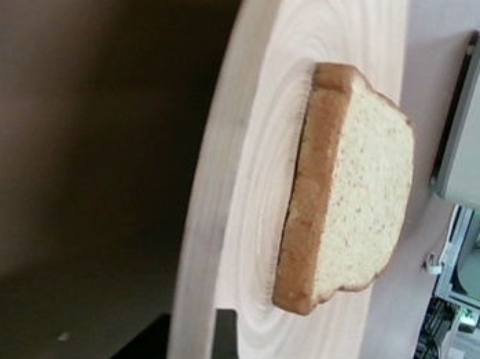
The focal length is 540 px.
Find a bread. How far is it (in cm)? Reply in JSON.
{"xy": [354, 171], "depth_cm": 24.5}
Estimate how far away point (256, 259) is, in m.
0.218
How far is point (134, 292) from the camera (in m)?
0.202
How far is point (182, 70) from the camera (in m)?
0.189
